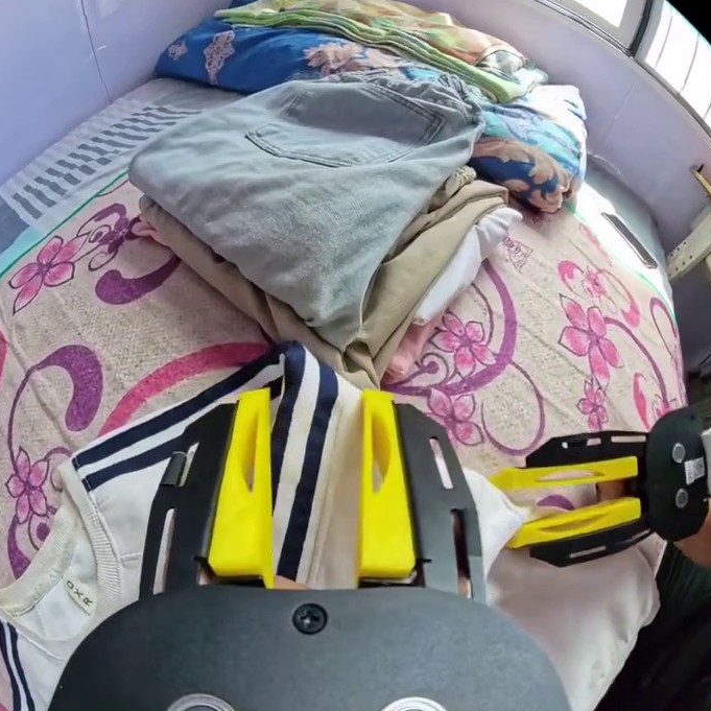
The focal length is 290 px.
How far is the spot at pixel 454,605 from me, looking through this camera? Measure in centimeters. approximately 4.4 centimeters
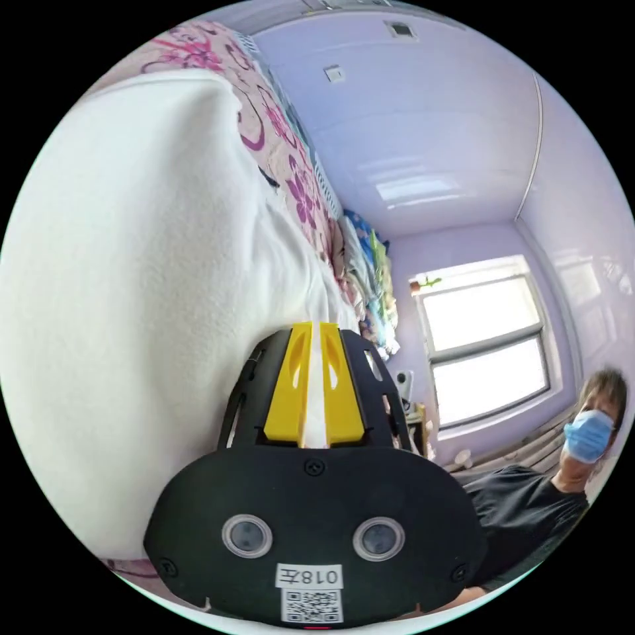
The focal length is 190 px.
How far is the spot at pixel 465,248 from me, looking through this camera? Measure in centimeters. approximately 183.1 centimeters
